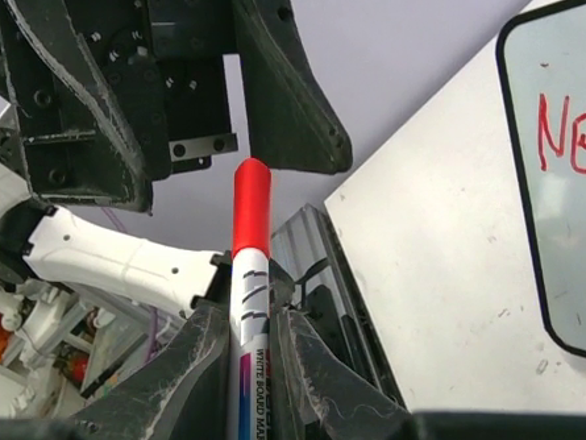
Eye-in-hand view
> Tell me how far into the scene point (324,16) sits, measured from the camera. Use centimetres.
approximately 71.5cm
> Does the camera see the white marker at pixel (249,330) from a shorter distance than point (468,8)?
yes
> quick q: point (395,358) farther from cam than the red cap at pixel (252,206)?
yes
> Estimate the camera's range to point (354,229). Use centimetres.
approximately 70.1cm
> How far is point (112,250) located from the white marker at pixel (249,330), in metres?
approximately 0.442m
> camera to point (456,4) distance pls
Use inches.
approximately 28.7in
